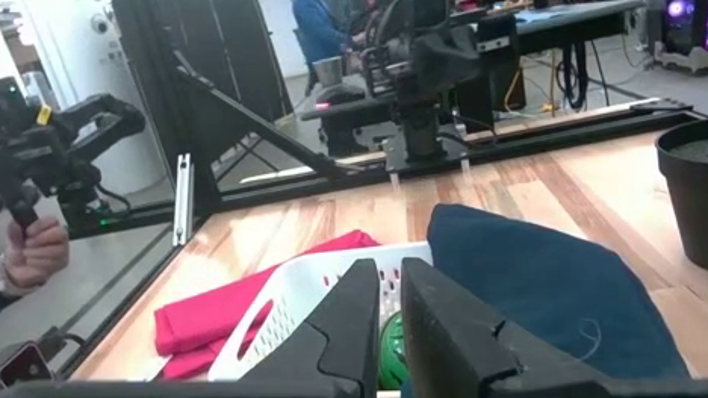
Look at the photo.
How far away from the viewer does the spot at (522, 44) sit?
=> About 113.3 centimetres.
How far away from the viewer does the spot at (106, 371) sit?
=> About 44.7 centimetres.
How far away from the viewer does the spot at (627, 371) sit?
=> About 23.2 centimetres.
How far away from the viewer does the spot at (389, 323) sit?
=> About 31.3 centimetres.
